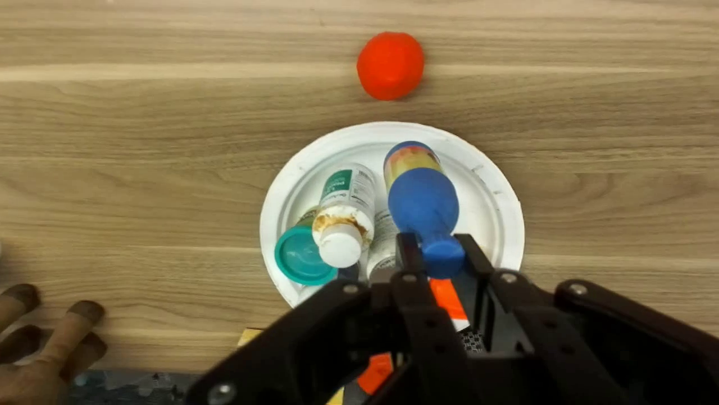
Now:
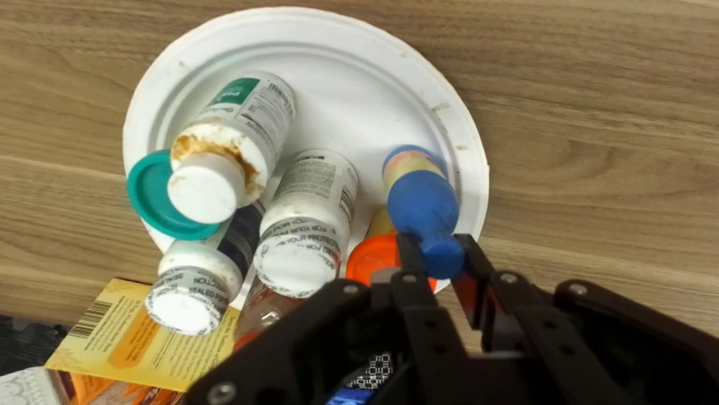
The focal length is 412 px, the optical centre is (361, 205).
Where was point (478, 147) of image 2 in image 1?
[509, 190]
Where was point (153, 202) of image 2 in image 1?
[289, 262]
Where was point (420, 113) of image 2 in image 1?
[464, 174]
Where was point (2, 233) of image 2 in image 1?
[166, 304]
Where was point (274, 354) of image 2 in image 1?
on the gripper
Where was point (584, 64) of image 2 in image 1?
[573, 122]
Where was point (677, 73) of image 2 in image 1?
[642, 116]
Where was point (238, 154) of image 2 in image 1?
[355, 221]
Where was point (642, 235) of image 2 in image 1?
[653, 235]
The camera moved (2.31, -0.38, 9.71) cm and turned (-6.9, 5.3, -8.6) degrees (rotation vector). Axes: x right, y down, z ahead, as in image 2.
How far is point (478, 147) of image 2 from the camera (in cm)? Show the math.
In image 1: (509, 190)
Lens distortion: small
Without the rotation = (509, 190) rotated by (6.9, -5.3, 8.6) degrees = (473, 160)
Parallax in y = 160 - 147 = 13 px
Pixels from centre = 160 - 205 = -45 px
Depth = (focal length * move down - pixels from centre * move ahead) / parallax = (412 * (-0.38) - (-45) * 9.71) / 13 = (-156.56 - (-436.95)) / 13 = 280.39 / 13 = 21.6 cm
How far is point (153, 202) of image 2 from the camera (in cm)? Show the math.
In image 1: (289, 262)
Lens distortion: small
Without the rotation = (289, 262) rotated by (6.9, -5.3, 8.6) degrees = (246, 198)
Parallax in x = 246 - 153 = 93 px
Pixels from centre = 246 - 361 = -115 px
Depth = (focal length * move right - pixels from centre * move ahead) / parallax = (412 * 2.31 - (-115) * 9.71) / 93 = (951.72 - (-1116.65)) / 93 = 2068.37 / 93 = 22.2 cm
